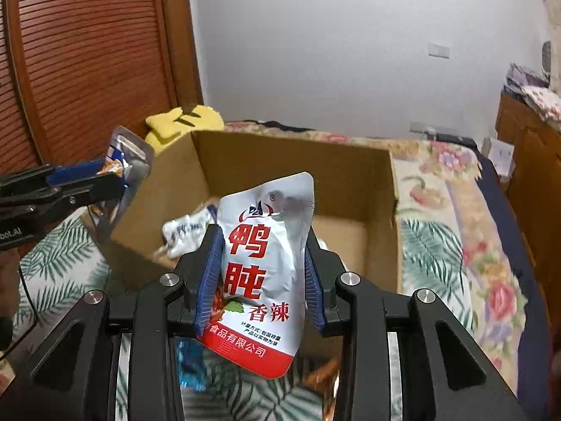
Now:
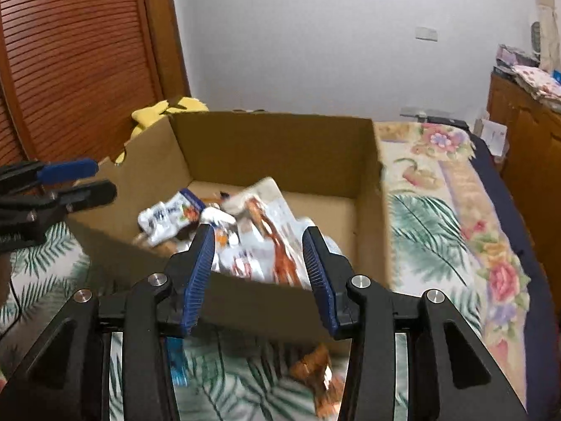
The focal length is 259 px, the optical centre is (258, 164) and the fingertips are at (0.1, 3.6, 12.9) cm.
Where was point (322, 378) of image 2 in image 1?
[332, 388]
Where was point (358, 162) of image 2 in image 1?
[371, 188]
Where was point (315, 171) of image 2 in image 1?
[330, 194]
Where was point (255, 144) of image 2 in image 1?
[274, 164]
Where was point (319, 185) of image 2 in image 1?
[332, 207]
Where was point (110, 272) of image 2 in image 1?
[130, 282]
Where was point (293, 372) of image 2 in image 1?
[305, 382]
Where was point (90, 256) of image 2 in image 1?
[109, 265]
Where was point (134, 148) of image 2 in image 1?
[158, 163]
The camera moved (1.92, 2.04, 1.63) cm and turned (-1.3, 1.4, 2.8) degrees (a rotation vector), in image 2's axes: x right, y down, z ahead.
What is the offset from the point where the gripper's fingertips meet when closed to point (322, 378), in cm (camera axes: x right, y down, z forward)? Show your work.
In image 1: (332, 388)
Lens distortion: too large to triangulate
Estimated depth ≈ 14.9 cm
Right of the camera ≈ 5.2 cm
Down from the camera ≈ 17.1 cm
From the fingertips = (right, down, depth) − fingertips = (5.2, 17.1, 14.9) − (0.1, 3.6, 12.9) = (5.1, 13.5, 2.0) cm
Would closing now pinch that exact spot? no
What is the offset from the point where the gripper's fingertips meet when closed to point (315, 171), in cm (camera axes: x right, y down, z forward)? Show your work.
In image 1: (330, 194)
Lens distortion: small
With the camera's turn undone = (330, 194) rotated by (1.3, -1.4, -2.8) degrees = (324, 185)
Disparity in y = 185 − 171 = 14 px
Pixels from centre = 185 − 164 = 21 px
Depth = (focal length × move down − pixels from centre × move ahead) / disparity = (259 × 2.04 − 21 × 1.63) / 14 = (528.36 − 34.23) / 14 = 494.13 / 14 = 35.3 cm
Right of the camera = (x − centre x) × depth / focal length = (315 − 258) × 35.3 / 259 = 7.8 cm
Down from the camera = (y − centre y) × depth / focal length = (171 − 164) × 35.3 / 259 = 1.0 cm
From the fingertips = (right, down, depth) − fingertips = (7.8, 1.0, 35.3) − (0.1, 3.6, 12.9) = (7.7, -2.6, 22.4) cm
Would closing now pinch that exact spot? no
